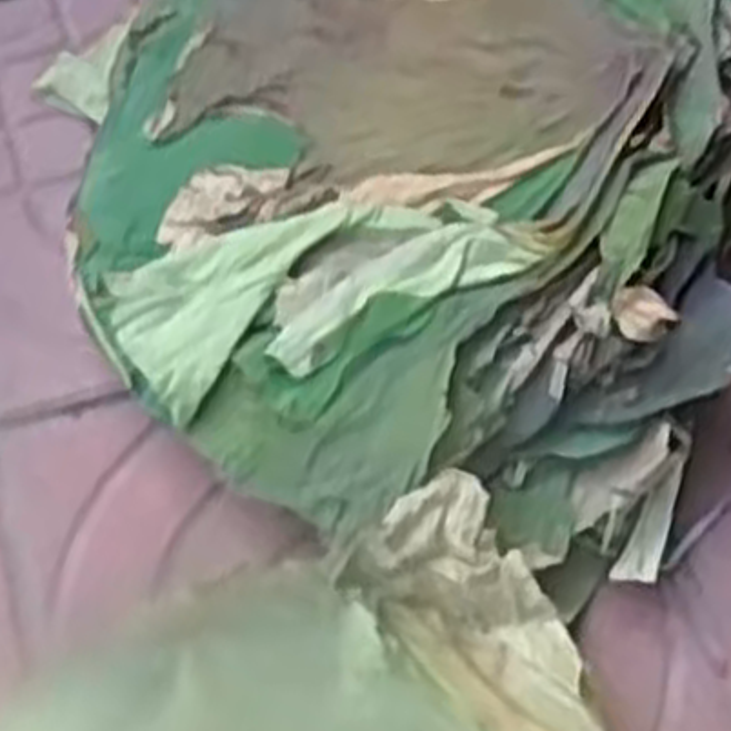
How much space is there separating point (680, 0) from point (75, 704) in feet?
1.416

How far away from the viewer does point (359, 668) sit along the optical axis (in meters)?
0.591

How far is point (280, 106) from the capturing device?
0.772 meters

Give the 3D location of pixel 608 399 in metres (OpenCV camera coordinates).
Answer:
(0.114, 0.016, 0.687)

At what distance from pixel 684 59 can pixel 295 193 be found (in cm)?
19.9

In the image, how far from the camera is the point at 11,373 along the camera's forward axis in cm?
76.4

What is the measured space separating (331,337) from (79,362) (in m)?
0.163

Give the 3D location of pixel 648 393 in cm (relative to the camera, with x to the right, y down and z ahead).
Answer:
(13.2, 1.3, 68.2)

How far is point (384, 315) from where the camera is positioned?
0.678 metres

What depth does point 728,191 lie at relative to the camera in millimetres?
723

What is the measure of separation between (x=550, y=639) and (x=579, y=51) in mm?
293

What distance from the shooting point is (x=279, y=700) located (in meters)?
0.592

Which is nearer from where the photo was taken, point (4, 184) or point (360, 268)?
point (360, 268)

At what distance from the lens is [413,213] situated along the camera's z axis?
71.7cm

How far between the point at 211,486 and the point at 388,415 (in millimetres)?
106

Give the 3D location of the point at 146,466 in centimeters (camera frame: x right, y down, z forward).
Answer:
(-10.9, 5.0, 71.7)

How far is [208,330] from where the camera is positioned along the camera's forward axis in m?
0.683

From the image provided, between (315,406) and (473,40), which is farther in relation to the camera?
(473,40)

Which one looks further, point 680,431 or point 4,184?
point 4,184

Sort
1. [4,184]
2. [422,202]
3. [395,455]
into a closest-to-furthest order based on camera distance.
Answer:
1. [395,455]
2. [422,202]
3. [4,184]

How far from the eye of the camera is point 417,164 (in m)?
0.743

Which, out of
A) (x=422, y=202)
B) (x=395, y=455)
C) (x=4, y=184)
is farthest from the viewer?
(x=4, y=184)

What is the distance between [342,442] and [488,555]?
0.274 feet
